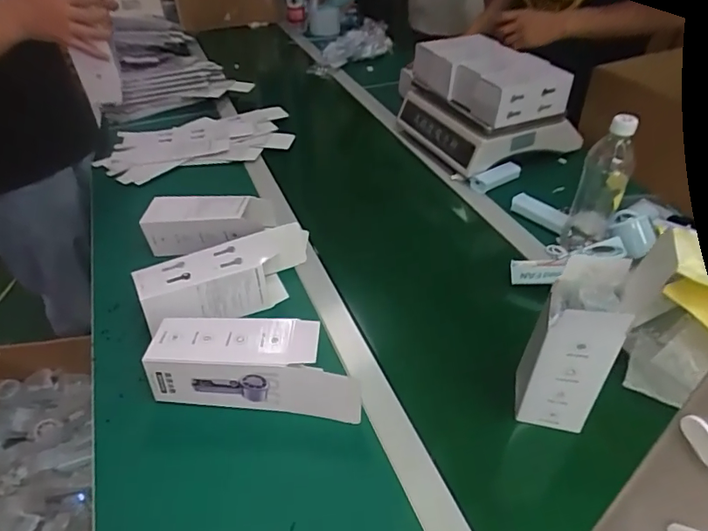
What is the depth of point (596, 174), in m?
0.727
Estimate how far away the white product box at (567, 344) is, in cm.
53.2
